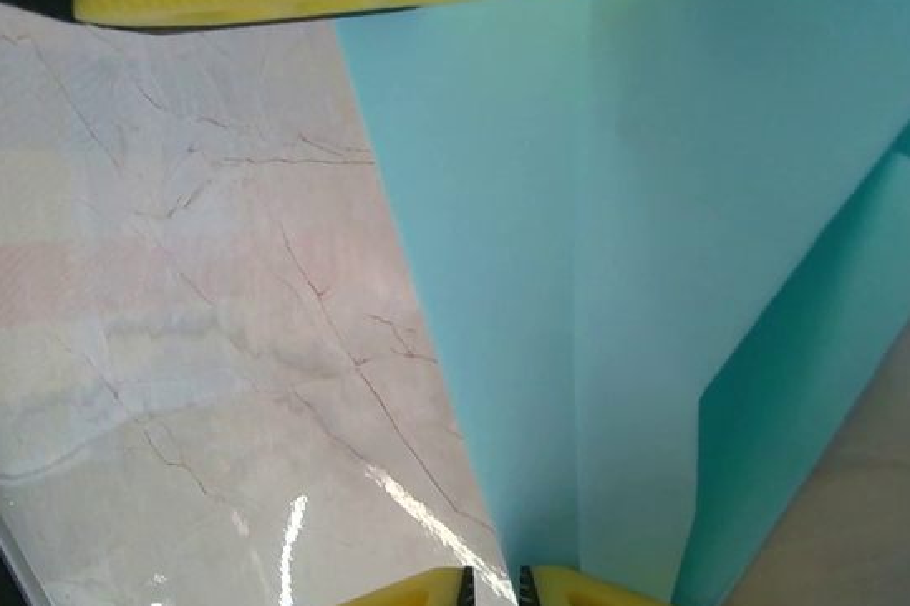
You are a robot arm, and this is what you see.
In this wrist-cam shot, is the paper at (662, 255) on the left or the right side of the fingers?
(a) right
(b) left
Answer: a
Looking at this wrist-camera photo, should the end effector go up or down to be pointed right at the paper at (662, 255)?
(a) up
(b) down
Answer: a
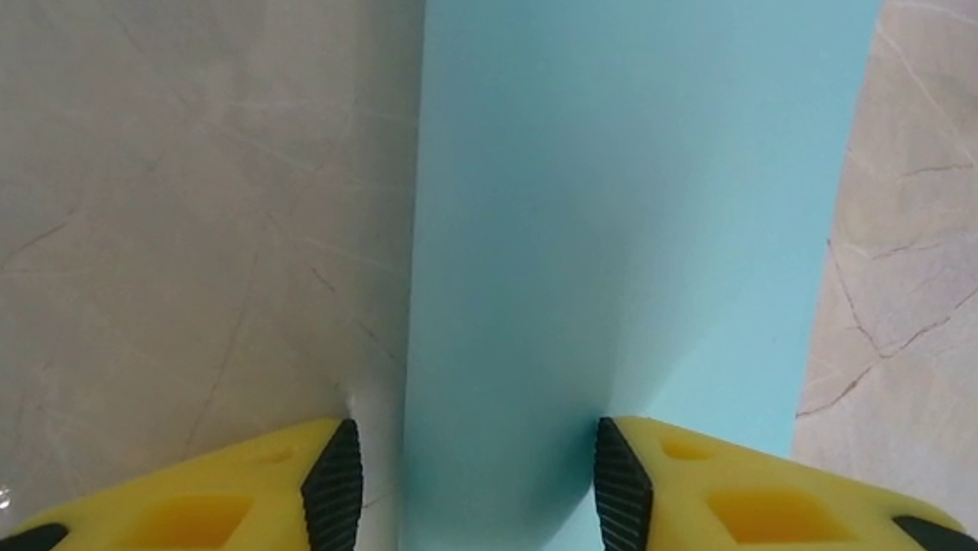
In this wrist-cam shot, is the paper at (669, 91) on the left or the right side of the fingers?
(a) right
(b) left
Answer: a
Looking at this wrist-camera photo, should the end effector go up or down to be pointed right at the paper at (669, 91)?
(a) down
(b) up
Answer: b
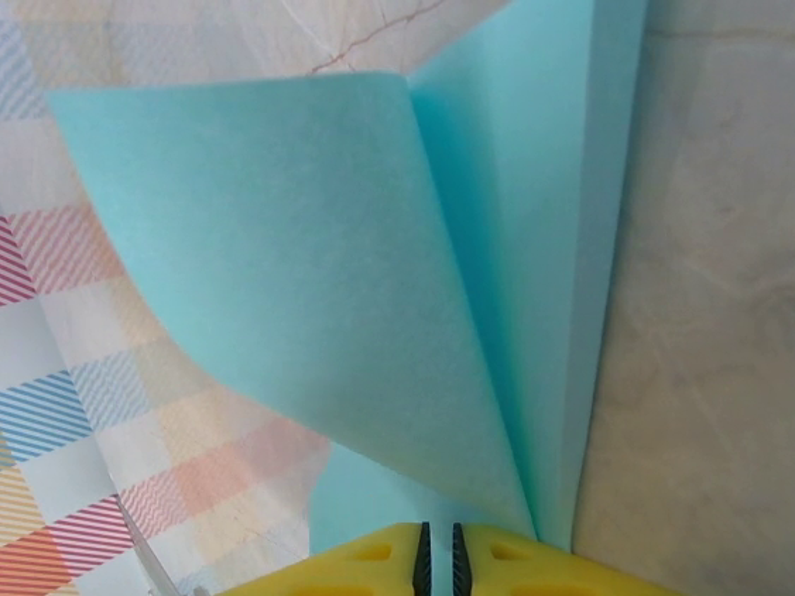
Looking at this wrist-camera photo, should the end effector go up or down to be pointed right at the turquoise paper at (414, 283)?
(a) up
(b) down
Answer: a
